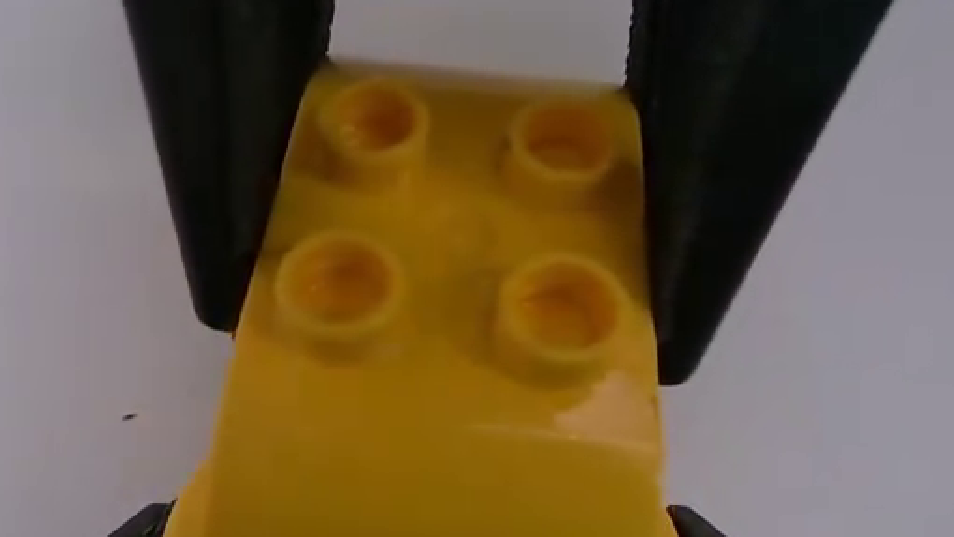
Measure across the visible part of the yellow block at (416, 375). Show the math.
Actual size: about 3.3 cm
Edges: (235, 351), (656, 409)
Size in pixels = sqrt((656 - 235)^2 + (409 - 351)^2) = 425 px
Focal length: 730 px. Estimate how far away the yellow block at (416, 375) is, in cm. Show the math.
Distance = focal length * actual size / size in pixels = 730 * 3.3 / 425 = 5.7 cm
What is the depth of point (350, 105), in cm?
6.5
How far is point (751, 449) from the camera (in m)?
0.11
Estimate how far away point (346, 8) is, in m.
0.17
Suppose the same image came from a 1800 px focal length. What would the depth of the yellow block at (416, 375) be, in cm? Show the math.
Distance = focal length * actual size / size in pixels = 1800 * 3.3 / 425 = 14.0 cm
